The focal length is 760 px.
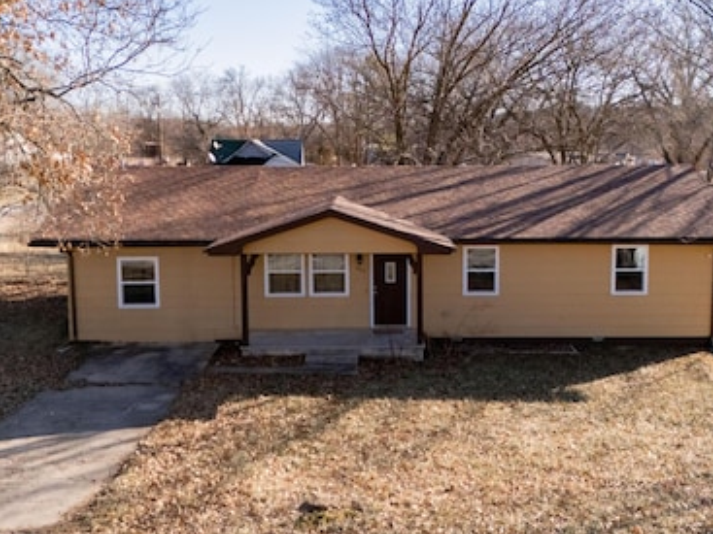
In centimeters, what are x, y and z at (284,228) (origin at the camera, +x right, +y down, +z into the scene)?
(-133, -73, 1426)

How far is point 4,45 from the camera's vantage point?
9.98 meters

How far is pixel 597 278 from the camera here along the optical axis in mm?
15469

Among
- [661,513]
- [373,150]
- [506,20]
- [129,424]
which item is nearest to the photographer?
[661,513]

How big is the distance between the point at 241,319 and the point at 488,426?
645cm

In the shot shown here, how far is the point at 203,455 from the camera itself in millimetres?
10137

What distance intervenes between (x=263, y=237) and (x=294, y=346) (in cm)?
226

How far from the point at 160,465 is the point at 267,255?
6.28 m

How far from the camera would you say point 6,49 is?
33.0ft

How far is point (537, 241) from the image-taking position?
1504 cm

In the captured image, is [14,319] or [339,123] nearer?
[14,319]

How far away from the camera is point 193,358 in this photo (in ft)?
48.9

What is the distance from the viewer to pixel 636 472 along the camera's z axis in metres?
9.43

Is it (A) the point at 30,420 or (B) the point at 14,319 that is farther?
(B) the point at 14,319

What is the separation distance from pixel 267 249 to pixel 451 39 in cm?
1596

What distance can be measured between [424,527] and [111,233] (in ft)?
30.8

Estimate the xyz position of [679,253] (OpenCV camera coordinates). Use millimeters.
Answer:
(6633, -280, 15286)

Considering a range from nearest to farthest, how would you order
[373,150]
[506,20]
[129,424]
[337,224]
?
1. [129,424]
2. [337,224]
3. [506,20]
4. [373,150]

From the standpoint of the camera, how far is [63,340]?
1612 centimetres

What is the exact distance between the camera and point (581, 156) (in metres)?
31.3

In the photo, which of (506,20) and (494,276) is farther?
(506,20)

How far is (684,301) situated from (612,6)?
15.3 m

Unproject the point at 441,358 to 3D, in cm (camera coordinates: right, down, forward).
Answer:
(167, 177, 1477)
